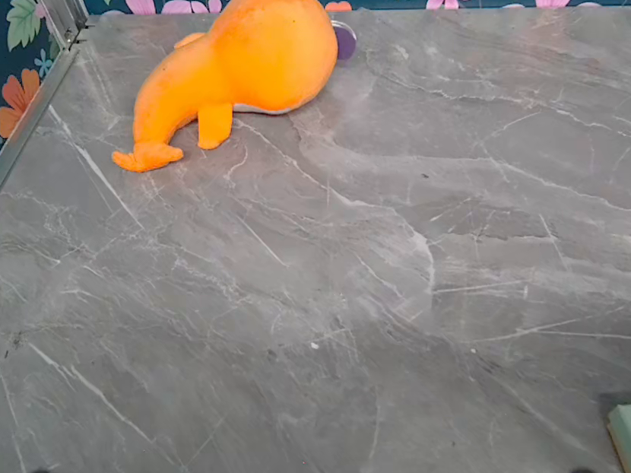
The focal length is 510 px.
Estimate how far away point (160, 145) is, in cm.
45.5
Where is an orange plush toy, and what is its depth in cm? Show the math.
Location: (261, 62)
Edge pixels: (124, 168), (323, 7)
Apparent size = √((323 − 124)² + (168 − 7)²) = 256 px
Real size ≈ 22.0 cm
Depth = focal length × real size ÷ apparent size = 510 × 22.0 ÷ 256 = 43.8 cm
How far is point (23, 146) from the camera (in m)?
0.498
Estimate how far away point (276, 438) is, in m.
0.319
